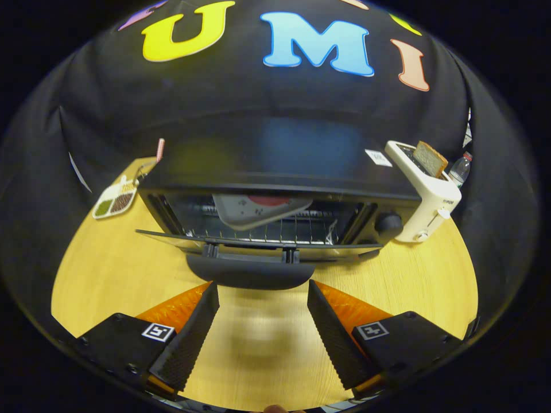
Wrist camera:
### Given 0.7 m, is the divided dish at 115,201 nearer the camera than that?
yes

### From the camera's point of view, which is nearer: the black toaster oven at 283,172 or point 267,145?
black toaster oven at 283,172

### What distance separates point 116,225 from the camera? Give it in meters. Number only.
0.31

### How far away from the viewer does point 404,133 sit? Give it in meters. Number only.
0.55

